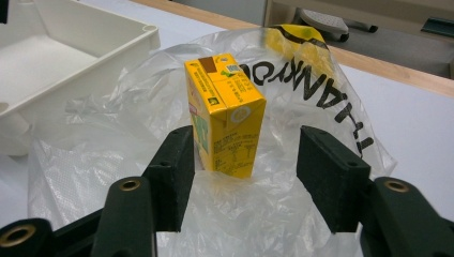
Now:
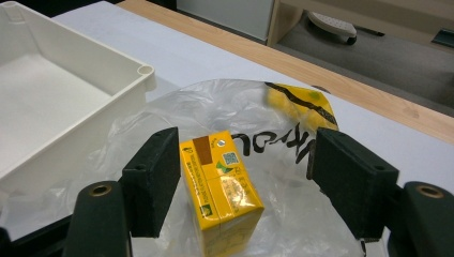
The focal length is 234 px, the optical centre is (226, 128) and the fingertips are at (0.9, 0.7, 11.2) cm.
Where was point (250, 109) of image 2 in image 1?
[248, 49]
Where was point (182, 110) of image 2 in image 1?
[186, 51]
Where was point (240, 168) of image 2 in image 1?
[242, 74]
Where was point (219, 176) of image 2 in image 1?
[224, 79]
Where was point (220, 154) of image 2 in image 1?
[223, 66]
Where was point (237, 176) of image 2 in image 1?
[239, 78]
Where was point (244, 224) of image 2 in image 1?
[249, 128]
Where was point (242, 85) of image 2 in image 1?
[240, 31]
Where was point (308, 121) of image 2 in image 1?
[302, 51]
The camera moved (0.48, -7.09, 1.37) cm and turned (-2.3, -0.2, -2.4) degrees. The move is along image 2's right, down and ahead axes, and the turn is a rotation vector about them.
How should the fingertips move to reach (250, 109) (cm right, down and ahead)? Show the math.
In image 1: (248, 49)
Lens distortion: small
Without the rotation = (248, 49) rotated by (2.3, 0.2, 2.4) degrees = (253, 39)
Disparity in y = 39 - 109 = -70 px
Pixels from centre = 39 - 128 = -89 px
Depth = (focal length * move down - pixels from centre * move ahead) / disparity = (234 * (-7.09) - (-89) * 1.37) / (-70) = (-1659.06 - (-121.93)) / (-70) = -1537.13 / (-70) = 22.0 cm
Right of the camera = (x - centre x) * depth / focal length = (250 - 226) * 22.0 / 234 = 2.3 cm
Down from the camera = (y - centre y) * depth / focal length = (109 - 128) * 22.0 / 234 = -1.8 cm
From the fingertips = (right, down, depth) - fingertips = (2.3, -1.8, 22.0) - (0.9, 0.7, 11.2) = (1.4, -2.5, 10.8) cm
Between the fingers? no
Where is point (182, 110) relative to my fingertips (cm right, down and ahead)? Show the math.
In image 1: (186, 51)
Lens distortion: small
Without the rotation = (186, 51) rotated by (2.3, 0.2, 2.4) degrees = (190, 39)
Disparity in y = 39 - 110 = -71 px
Pixels from centre = 39 - 128 = -89 px
Depth = (focal length * move down - pixels from centre * move ahead) / disparity = (234 * (-7.09) - (-89) * 1.37) / (-71) = (-1659.06 - (-121.93)) / (-71) = -1537.13 / (-71) = 21.6 cm
Right of the camera = (x - centre x) * depth / focal length = (182 - 226) * 21.6 / 234 = -4.1 cm
Down from the camera = (y - centre y) * depth / focal length = (110 - 128) * 21.6 / 234 = -1.7 cm
From the fingertips = (right, down, depth) - fingertips = (-4.1, -1.7, 21.6) - (0.9, 0.7, 11.2) = (-5.0, -2.4, 10.4) cm
Between the fingers? no
